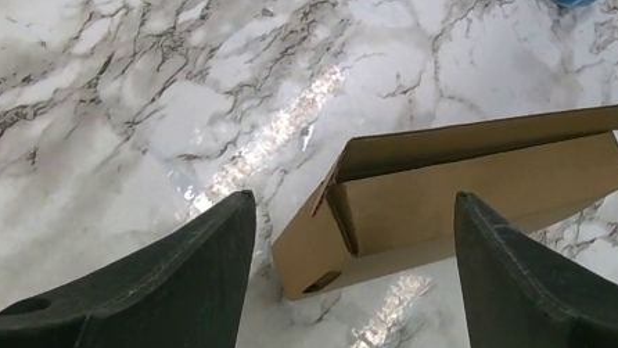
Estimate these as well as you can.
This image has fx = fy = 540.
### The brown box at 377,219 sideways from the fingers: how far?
right 7 mm

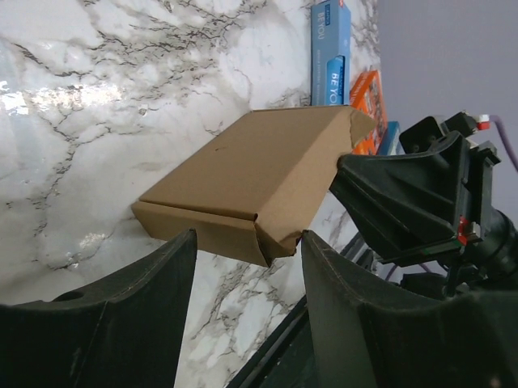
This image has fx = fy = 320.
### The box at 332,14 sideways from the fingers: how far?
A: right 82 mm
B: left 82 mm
A: right 82 mm

